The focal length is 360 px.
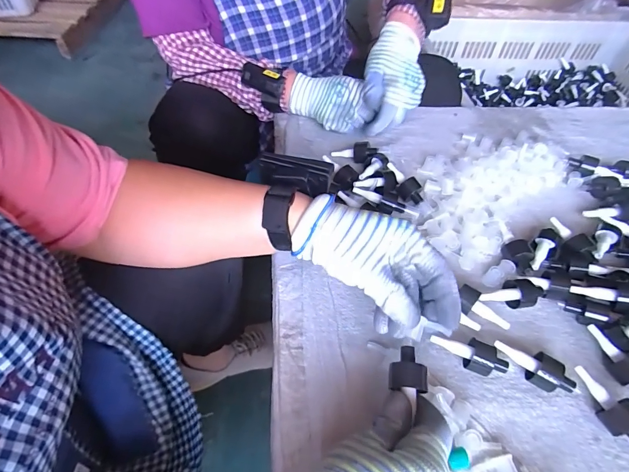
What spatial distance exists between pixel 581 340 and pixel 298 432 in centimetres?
29.7

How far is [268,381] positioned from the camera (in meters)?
0.79

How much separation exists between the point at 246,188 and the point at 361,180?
0.639 ft

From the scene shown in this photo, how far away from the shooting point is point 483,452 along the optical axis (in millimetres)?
305

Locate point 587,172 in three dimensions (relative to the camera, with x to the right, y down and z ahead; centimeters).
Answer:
(38.5, -8.9, 50.8)

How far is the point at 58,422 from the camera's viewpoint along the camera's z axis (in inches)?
8.41

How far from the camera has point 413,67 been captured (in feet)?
1.67

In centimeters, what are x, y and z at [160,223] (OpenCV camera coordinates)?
(-13.7, -1.1, 32.1)

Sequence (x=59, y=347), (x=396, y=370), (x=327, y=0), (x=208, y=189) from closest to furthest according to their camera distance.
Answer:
(x=59, y=347) → (x=396, y=370) → (x=208, y=189) → (x=327, y=0)

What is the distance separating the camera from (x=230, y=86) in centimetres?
57.5

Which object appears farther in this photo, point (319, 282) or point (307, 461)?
point (319, 282)

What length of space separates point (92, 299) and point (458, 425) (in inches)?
14.38

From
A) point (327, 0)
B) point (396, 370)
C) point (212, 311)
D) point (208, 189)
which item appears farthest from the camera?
point (327, 0)

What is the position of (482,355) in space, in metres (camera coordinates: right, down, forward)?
(0.156, 0.111, 0.336)

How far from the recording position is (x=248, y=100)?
58.7cm

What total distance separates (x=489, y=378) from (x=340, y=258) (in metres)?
0.20

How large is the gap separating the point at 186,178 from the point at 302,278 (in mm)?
163

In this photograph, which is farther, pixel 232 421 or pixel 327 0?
pixel 232 421

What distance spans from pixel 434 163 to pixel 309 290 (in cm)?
27.0

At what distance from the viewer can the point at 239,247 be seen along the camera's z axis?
341 mm

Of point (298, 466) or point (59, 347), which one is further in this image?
point (298, 466)

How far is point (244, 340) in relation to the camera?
27.82 inches

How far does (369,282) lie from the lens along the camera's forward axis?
0.29 m
